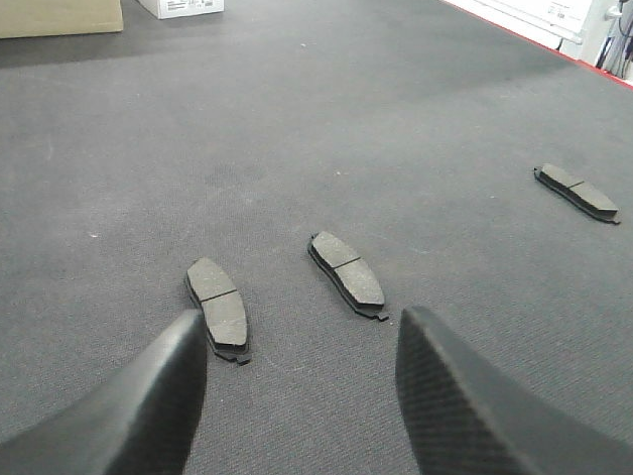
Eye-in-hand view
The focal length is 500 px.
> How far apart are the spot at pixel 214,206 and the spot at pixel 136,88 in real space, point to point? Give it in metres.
Roughly 0.308 m in a straight line.
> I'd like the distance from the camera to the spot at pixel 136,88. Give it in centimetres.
Estimated at 71.3 cm.
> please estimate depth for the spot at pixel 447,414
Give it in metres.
The spot at pixel 447,414 sits about 0.095 m away.
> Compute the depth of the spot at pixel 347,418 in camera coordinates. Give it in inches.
14.1 in from the camera.
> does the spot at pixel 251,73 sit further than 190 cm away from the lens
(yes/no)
No.
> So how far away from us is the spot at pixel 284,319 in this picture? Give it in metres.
0.416 m from the camera.
